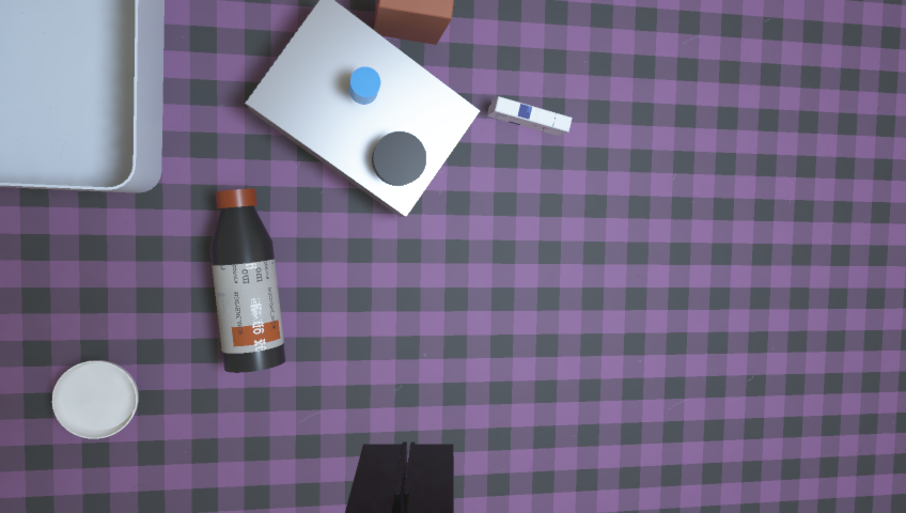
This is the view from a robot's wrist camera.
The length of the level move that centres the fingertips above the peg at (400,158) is 102 mm.
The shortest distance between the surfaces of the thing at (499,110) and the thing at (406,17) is 66 mm.
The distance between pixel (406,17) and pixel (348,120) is 87 mm.
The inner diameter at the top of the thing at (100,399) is 60 mm.
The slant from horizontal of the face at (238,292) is 7°.
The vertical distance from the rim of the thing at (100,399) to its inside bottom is 10 mm.
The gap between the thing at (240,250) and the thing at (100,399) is 71 mm.
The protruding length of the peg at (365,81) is 33 mm.
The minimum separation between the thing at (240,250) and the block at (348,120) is 48 mm.
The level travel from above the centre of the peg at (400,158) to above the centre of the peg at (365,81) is 58 mm.
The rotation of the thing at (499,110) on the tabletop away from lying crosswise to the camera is 14°.
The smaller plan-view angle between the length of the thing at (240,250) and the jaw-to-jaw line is 85°.
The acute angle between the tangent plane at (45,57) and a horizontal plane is 0°.
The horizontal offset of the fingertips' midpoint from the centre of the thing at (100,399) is 220 mm.
